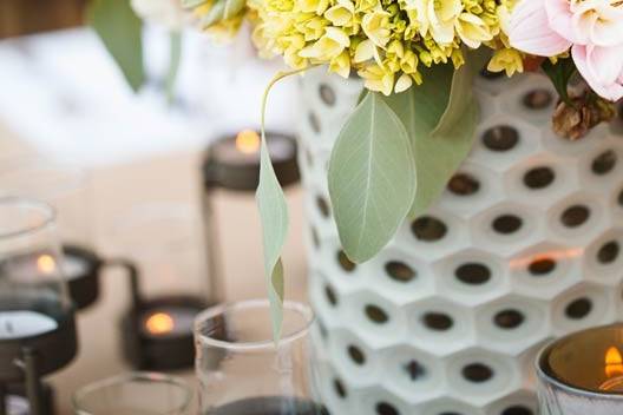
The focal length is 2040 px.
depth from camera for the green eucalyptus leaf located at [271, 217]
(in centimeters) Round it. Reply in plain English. From the viewpoint of this photo, the green eucalyptus leaf located at [271, 217] is 93 cm away.
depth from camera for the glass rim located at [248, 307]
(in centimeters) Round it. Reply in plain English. From the viewpoint of this photo, the glass rim located at [248, 307] is 104 cm away.
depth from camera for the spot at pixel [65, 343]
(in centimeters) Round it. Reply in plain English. From the viewpoint of this photo, the spot at pixel [65, 343] is 107 cm away.
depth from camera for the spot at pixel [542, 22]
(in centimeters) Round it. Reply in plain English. From the viewpoint of this photo, the spot at pixel [542, 22] is 90 cm away.
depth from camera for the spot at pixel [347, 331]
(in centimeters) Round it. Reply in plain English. From the viewpoint of this photo, the spot at pixel [347, 331] is 106 cm away.
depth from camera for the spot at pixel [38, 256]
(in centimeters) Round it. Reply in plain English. From the viewpoint of this photo, the spot at pixel [38, 256] is 111 cm away.
